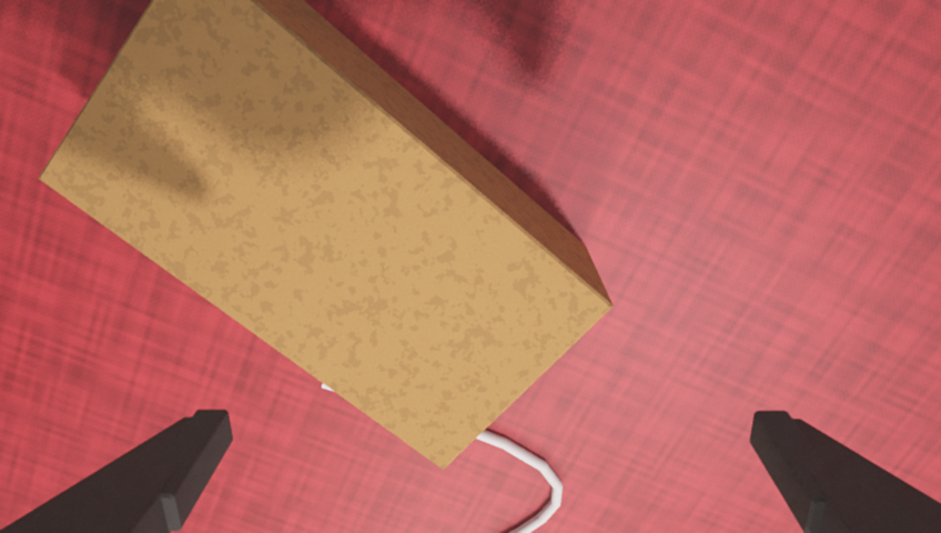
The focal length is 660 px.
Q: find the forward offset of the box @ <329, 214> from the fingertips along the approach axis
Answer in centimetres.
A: 7 cm along the approach axis.
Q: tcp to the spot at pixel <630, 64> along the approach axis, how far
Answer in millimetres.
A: 125 mm or so.
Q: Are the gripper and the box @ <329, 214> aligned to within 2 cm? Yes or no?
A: no
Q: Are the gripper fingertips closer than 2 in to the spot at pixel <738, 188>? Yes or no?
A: no
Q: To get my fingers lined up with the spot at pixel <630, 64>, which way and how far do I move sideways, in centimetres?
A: Estimate: 5 cm right.
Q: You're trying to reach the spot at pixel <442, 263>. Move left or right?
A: Left, as far as I can tell.
